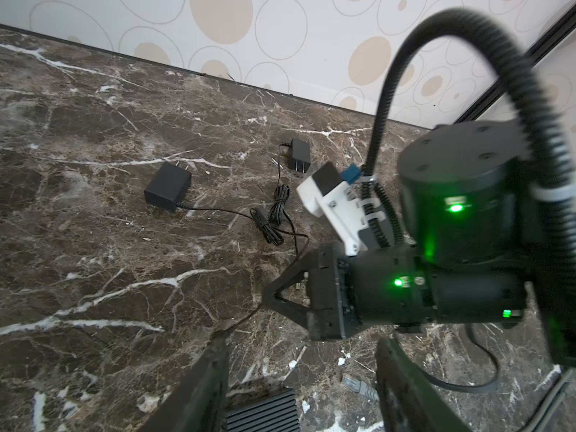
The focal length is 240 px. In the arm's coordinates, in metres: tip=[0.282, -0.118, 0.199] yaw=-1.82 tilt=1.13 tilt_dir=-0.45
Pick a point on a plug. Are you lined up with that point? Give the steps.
Plug: at (167, 188)
Going straight down, the gripper lands at: (224, 384)
Error right in the picture ≈ -0.103 m
Error up in the picture ≈ 0.184 m
Picture right, in the arm's axes = (cos(yaw), sin(yaw)) = (cos(-1.82), sin(-1.82)) = (-0.247, -0.969)
Picture up, in the arm's axes = (-sin(yaw), cos(yaw)) = (0.969, -0.247)
Move = error right * picture right + error up * picture up = -0.103 * (-0.247, -0.969) + 0.184 * (0.969, -0.247) = (0.204, 0.054) m
Goal = tip + move = (0.282, -0.118) + (0.204, 0.054) = (0.486, -0.064) m
Distance to move = sqrt(0.204^2 + 0.054^2) = 0.211 m
Lined up (within 0.02 m)? 0.211 >= 0.02, so no
